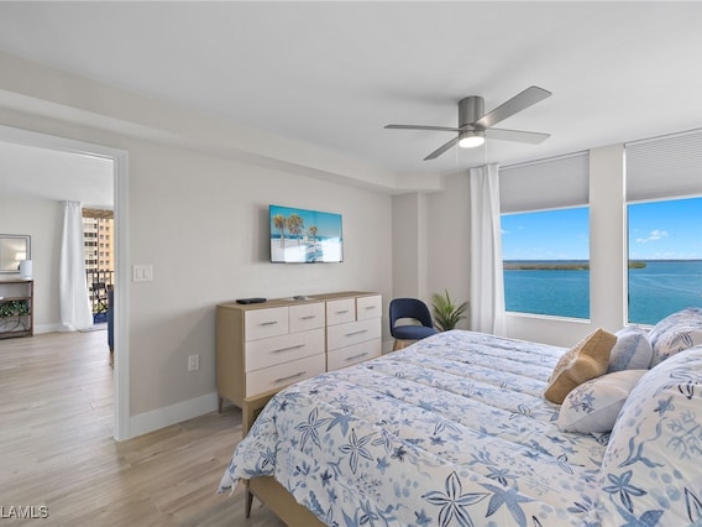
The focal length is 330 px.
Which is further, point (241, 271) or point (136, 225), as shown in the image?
point (241, 271)

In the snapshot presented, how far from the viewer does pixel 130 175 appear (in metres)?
2.57

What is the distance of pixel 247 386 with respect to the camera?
2738mm

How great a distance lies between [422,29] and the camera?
1651 mm

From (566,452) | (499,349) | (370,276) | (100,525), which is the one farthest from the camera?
(370,276)

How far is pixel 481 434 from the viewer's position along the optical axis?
1235 millimetres

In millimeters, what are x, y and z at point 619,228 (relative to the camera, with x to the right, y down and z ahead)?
(2647, -346, 3207)

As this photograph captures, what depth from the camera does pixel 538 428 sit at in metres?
1.27

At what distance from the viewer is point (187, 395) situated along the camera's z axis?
9.37 ft

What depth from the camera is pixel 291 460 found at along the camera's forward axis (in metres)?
1.44

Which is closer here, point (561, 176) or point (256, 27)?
point (256, 27)

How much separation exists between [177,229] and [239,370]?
4.21 ft

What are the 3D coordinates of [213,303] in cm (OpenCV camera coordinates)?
(-125, 37, 305)

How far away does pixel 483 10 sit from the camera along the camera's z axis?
152 centimetres

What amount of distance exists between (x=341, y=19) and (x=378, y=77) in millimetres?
551

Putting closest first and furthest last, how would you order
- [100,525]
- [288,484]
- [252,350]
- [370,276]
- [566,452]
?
[566,452]
[288,484]
[100,525]
[252,350]
[370,276]

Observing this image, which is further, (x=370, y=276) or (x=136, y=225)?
(x=370, y=276)

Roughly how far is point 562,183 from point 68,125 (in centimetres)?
448

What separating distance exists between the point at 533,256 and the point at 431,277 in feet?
4.27

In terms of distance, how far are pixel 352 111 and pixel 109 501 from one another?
2.90 metres

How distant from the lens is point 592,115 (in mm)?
2607

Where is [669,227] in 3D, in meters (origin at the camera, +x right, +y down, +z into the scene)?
(4.83, -0.55, 4.93)

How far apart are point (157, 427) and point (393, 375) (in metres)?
2.04
